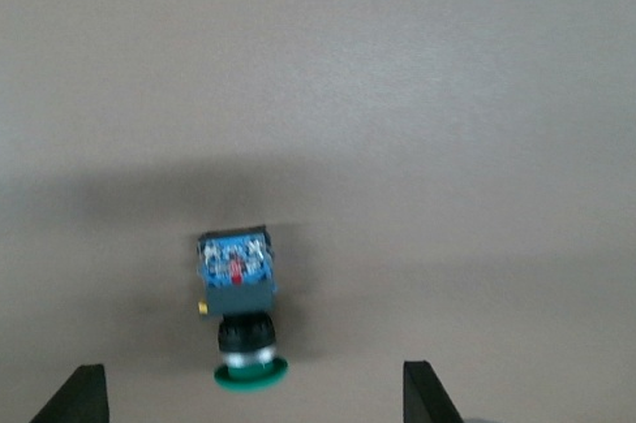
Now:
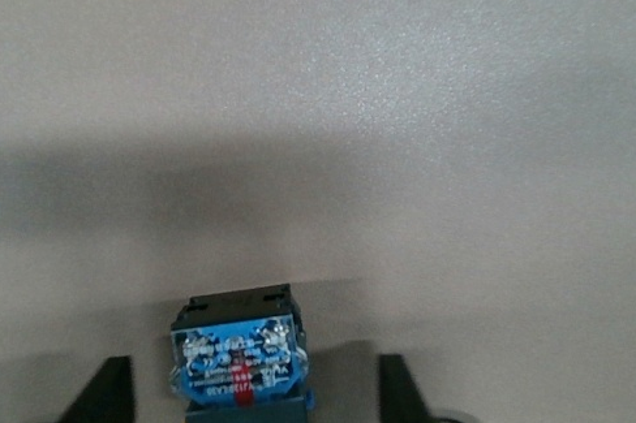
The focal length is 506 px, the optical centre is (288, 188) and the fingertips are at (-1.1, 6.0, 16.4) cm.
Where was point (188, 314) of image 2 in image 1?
[207, 236]
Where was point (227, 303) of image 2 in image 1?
[229, 231]
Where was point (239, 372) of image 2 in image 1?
[234, 265]
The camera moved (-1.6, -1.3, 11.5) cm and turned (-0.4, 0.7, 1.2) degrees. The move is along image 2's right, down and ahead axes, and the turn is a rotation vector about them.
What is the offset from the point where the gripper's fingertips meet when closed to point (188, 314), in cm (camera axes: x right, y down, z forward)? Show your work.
In image 1: (207, 236)
Lens distortion: small
Corrected for the turn = (207, 236) rotated by (0.4, -0.7, -1.2) degrees = (202, 234)
Disparity in y = 234 − 314 = -80 px
Pixels from centre = 234 − 188 = 46 px
Depth = (focal length × move down − pixels from centre × move ahead) ÷ disparity = (506 × (-1.3) − 46 × 11.5) ÷ (-80) = (-657.8 − 529) ÷ (-80) = -1186.8 ÷ (-80) = 14.8 cm
Right of the camera = (x − centre x) × depth ÷ focal length = (188 − 288) × 14.8 ÷ 506 = -2.9 cm
Down from the camera = (y − centre y) × depth ÷ focal length = (314 − 188) × 14.8 ÷ 506 = 3.7 cm
From the fingertips = (right, down, depth) − fingertips = (-2.9, 3.7, 14.8) − (-1.1, 6.0, 16.4) = (-1.8, -2.3, -1.6) cm
Would closing now pinch that exact spot? no
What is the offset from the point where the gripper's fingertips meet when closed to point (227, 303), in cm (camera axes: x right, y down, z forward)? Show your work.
In image 1: (229, 231)
Lens distortion: small
Corrected for the turn = (229, 231) rotated by (0.4, -0.7, -1.2) degrees = (224, 229)
Disparity in y = 229 − 303 = -74 px
Pixels from centre = 229 − 188 = 41 px
Depth = (focal length × move down − pixels from centre × move ahead) ÷ disparity = (506 × (-1.3) − 41 × 11.5) ÷ (-74) = (-657.8 − 471.5) ÷ (-74) = -1129.3 ÷ (-74) = 15.3 cm
Right of the camera = (x − centre x) × depth ÷ focal length = (227 − 288) × 15.3 ÷ 506 = -1.8 cm
Down from the camera = (y − centre y) × depth ÷ focal length = (303 − 188) × 15.3 ÷ 506 = 3.5 cm
From the fingertips = (right, down, depth) − fingertips = (-1.8, 3.5, 15.3) − (-1.1, 6.0, 16.4) = (-0.7, -2.5, -1.1) cm
Would closing now pinch that exact spot? no
